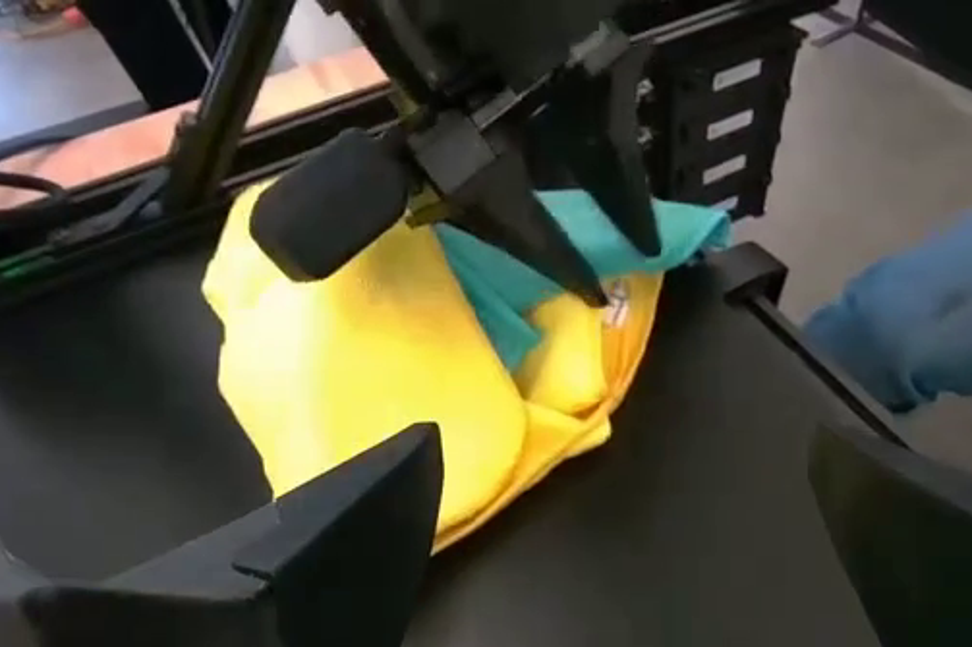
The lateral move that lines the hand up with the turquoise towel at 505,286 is forty millimetres left.
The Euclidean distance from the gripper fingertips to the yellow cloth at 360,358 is one hundred sixty-six millimetres.
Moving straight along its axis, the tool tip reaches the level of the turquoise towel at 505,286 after one hundred sixty-seven millimetres.
